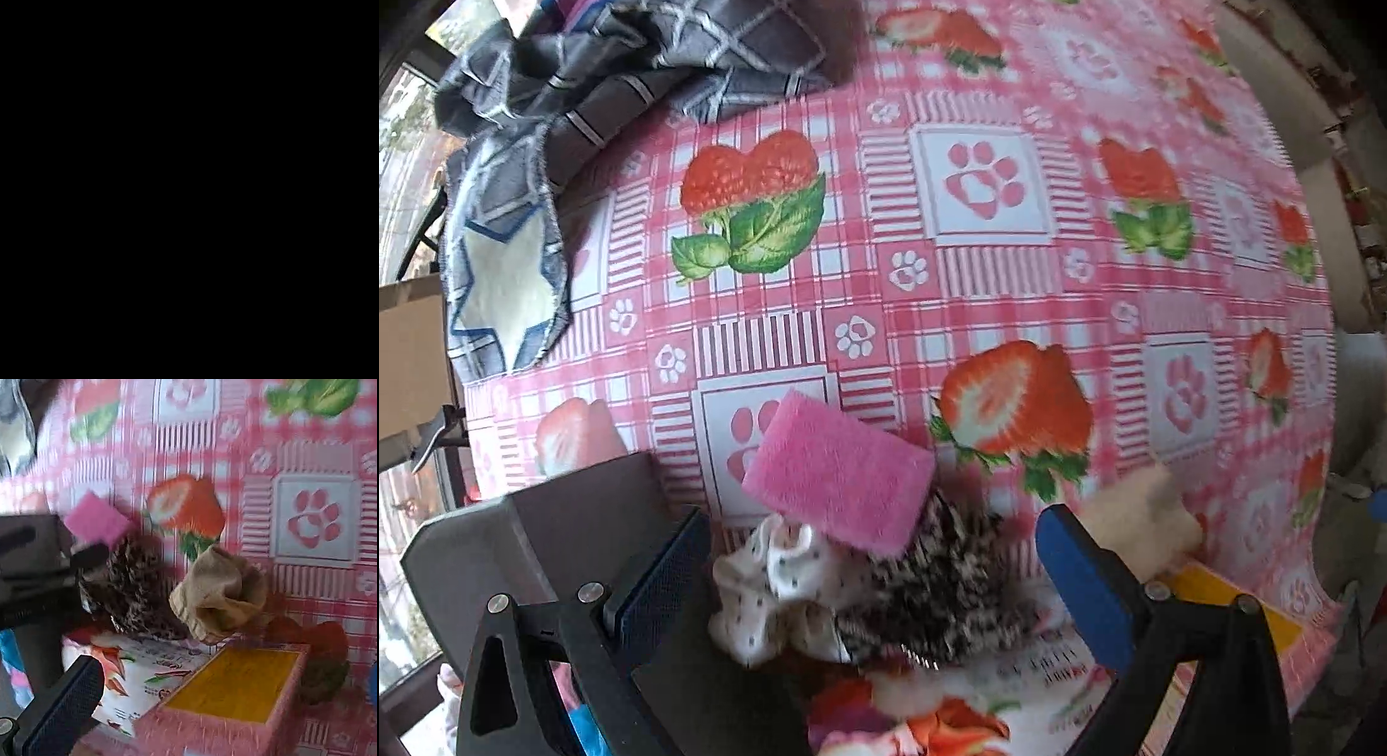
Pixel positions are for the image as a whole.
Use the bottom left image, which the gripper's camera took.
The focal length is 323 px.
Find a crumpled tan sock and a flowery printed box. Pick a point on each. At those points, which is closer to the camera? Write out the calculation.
Crumpled tan sock: at (222, 598), depth ≈ 22.8 cm
Flowery printed box: at (128, 674), depth ≈ 26.4 cm
Compare the depths: 22.8 < 26.4
Answer: crumpled tan sock
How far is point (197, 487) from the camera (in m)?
0.284
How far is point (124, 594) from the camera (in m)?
0.305
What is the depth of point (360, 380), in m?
0.219
